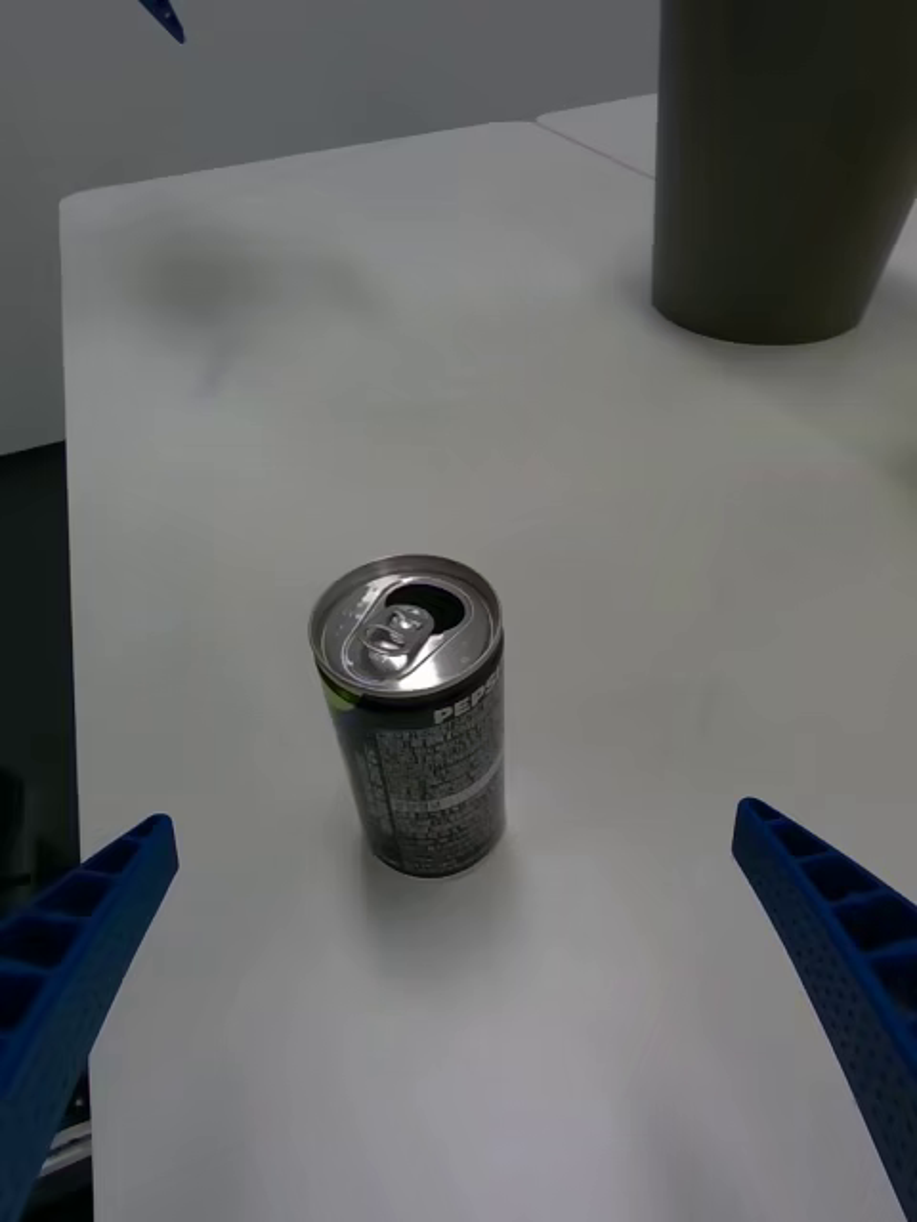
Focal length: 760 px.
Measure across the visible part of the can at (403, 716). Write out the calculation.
Actual size: about 4.7 cm
Endpoints: (331, 716), (503, 716)
Size in the image = 503 - 331 = 172 px
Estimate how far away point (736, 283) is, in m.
0.486
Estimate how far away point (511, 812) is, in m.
0.265
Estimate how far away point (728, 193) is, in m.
0.454
